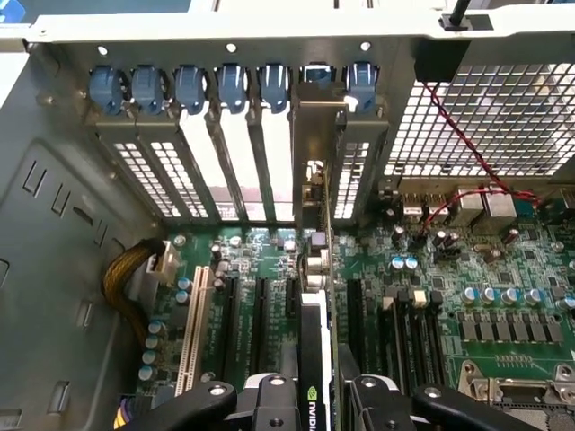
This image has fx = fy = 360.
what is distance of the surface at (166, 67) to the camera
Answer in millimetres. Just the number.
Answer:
163
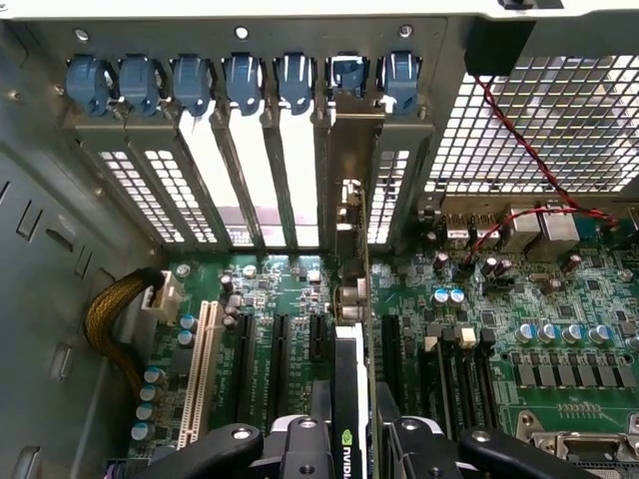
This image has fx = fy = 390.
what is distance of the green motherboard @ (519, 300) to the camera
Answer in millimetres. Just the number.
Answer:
231
